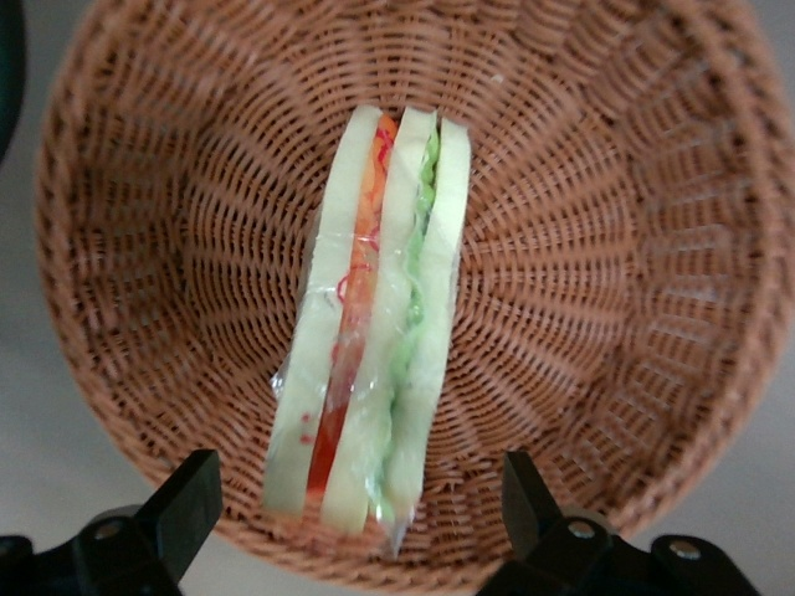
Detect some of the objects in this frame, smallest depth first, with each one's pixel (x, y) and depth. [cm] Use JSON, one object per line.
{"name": "wrapped sandwich", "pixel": [359, 389], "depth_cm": 14.2}
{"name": "brown wicker basket", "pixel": [625, 303], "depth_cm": 22.0}

